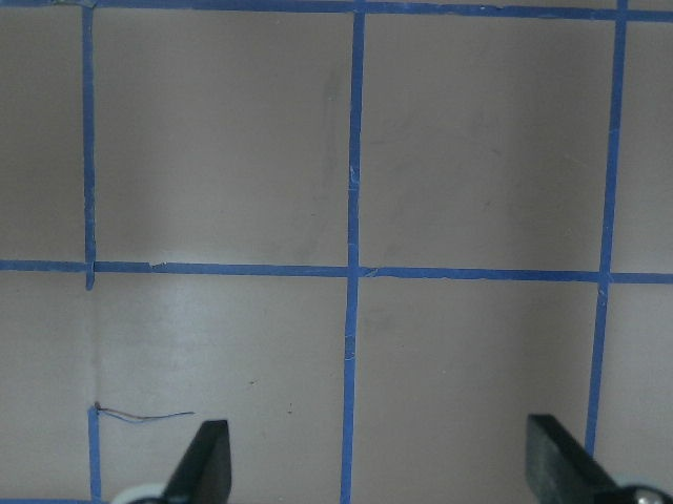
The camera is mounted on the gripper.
How far away from the viewer does the point at (194, 35) sit?
=> 44.0 centimeters
Depth to the point at (444, 17), please.
=> 44.0 centimeters
I want to know how far the point at (624, 353) is from the camera.
=> 47.3 centimeters
Tell me the distance between the camera and the point at (179, 35).
=> 44.0 centimeters
So how far away from us is the point at (63, 316) in this picture?
=> 46.5 centimeters
